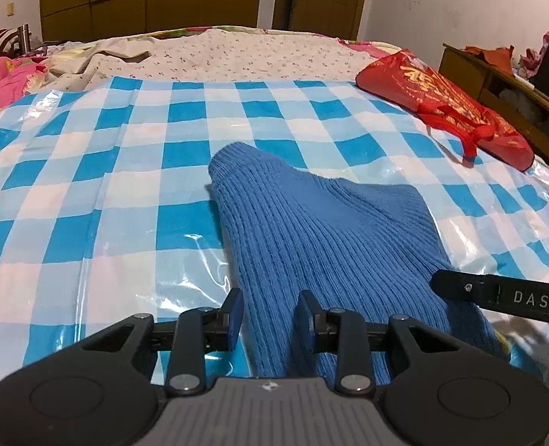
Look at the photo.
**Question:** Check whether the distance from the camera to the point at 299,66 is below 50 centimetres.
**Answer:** no

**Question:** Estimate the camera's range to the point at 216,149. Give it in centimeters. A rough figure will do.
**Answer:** ~33 centimetres

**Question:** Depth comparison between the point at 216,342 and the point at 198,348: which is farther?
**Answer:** the point at 216,342

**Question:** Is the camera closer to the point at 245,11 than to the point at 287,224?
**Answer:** no

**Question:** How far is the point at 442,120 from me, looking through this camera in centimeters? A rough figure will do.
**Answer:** ~39 centimetres

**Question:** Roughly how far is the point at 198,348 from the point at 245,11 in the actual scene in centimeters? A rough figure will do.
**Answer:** ~235 centimetres

